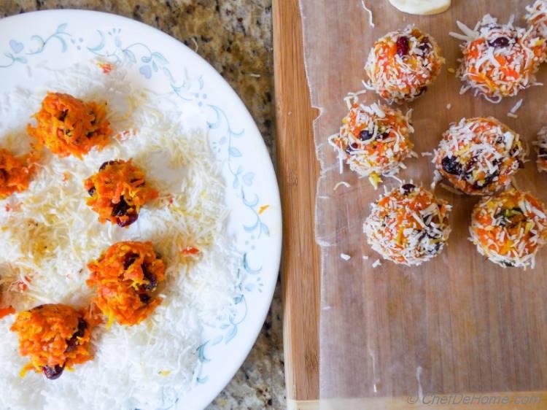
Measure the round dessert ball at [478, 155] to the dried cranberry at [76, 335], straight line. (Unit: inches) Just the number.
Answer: 8.2
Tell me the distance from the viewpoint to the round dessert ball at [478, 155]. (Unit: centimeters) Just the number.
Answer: 34.4
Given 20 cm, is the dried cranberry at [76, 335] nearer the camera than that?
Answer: No
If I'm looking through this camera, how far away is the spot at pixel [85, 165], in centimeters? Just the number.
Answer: 37.2
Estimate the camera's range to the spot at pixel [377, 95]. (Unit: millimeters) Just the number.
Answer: 369
